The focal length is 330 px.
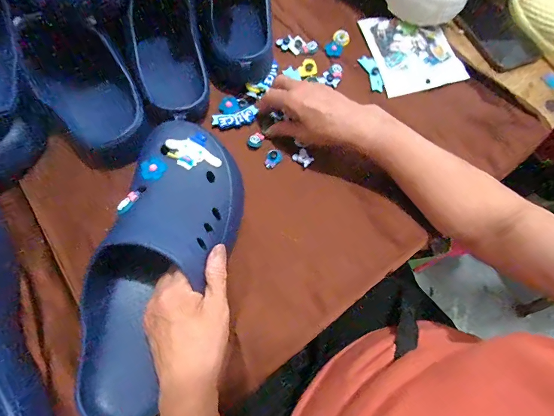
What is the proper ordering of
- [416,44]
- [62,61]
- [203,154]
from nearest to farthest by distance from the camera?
1. [203,154]
2. [62,61]
3. [416,44]

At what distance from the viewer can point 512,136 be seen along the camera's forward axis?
1.399ft

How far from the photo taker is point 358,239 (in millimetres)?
392

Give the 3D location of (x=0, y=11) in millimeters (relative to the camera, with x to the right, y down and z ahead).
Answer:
(-284, -201, 336)

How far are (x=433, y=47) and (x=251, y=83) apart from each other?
0.26m

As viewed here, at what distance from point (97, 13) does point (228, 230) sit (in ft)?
0.99

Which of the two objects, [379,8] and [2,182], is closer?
[2,182]

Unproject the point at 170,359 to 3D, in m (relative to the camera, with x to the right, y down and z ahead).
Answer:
(-0.082, 0.117, 0.252)

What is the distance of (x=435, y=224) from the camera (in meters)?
0.37

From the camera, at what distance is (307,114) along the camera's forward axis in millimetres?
360

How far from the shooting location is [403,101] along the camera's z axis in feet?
1.45

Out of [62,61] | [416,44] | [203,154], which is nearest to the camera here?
[203,154]

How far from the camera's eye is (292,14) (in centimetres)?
49.1

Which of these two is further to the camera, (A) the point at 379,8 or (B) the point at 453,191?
(A) the point at 379,8

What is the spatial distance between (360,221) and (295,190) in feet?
0.29

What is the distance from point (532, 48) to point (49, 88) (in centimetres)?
67.5

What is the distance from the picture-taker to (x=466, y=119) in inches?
16.30

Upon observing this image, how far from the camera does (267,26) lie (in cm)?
42.5

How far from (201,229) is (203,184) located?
51 millimetres

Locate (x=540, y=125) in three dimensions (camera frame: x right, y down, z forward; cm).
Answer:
(35.0, -10.9, 43.3)

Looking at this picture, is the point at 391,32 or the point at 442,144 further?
the point at 391,32

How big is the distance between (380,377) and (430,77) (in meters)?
0.39

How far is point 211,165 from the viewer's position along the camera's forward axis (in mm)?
348
